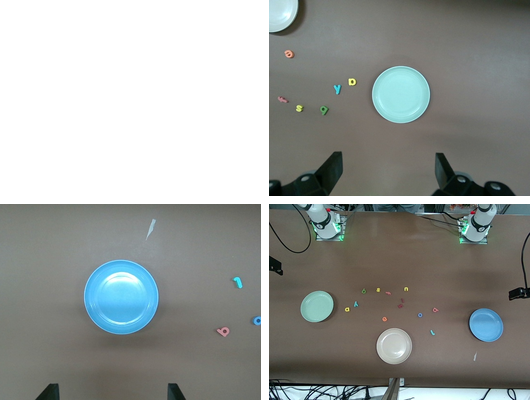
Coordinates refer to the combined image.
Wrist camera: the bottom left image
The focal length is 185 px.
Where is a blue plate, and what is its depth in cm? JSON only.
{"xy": [121, 296], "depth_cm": 51.0}
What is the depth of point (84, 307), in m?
0.52
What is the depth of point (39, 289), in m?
0.52
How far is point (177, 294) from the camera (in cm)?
50.8
